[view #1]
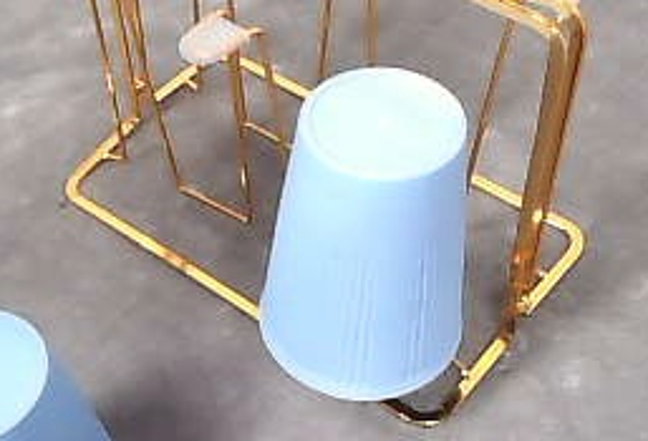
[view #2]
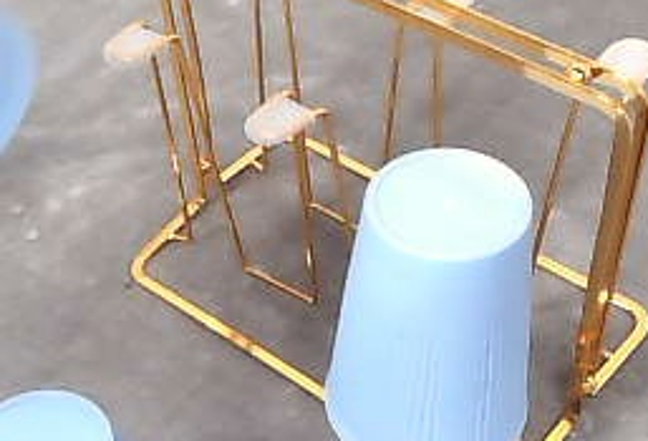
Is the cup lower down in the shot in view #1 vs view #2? no
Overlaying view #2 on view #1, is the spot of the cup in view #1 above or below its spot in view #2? above
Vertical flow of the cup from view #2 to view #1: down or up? up
